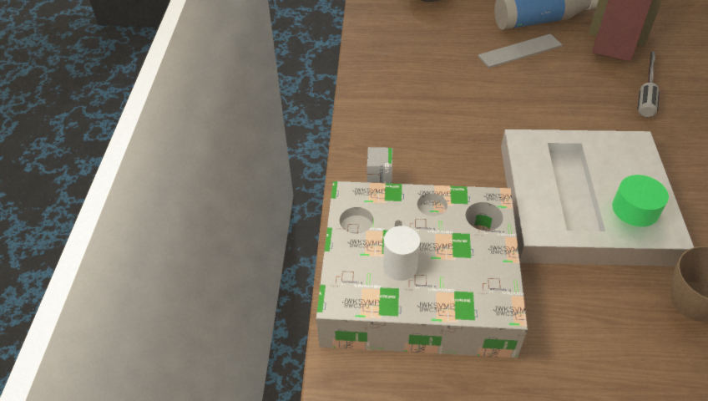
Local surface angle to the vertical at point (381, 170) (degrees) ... 1°
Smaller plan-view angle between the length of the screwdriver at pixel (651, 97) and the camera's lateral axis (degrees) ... 70°
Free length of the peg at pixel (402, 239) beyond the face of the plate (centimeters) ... 4.3 cm
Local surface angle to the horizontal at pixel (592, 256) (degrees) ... 90°
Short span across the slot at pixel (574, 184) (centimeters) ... 4.1 cm
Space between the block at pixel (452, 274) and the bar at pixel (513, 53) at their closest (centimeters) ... 28.3 cm
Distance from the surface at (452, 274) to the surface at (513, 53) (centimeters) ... 44.9 cm
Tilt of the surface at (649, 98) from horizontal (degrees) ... 7°
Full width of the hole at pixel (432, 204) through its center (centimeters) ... 3.3 cm
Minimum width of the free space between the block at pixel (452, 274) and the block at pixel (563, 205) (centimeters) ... 1.1 cm
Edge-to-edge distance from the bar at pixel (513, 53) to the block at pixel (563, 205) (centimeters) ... 16.2 cm
